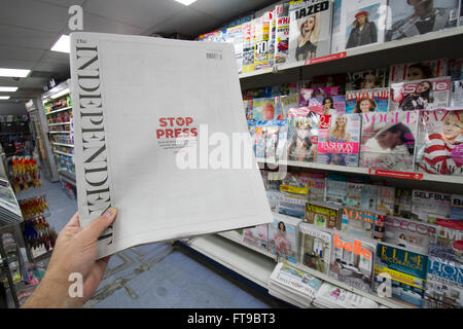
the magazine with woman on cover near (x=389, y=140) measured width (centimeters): 24.3
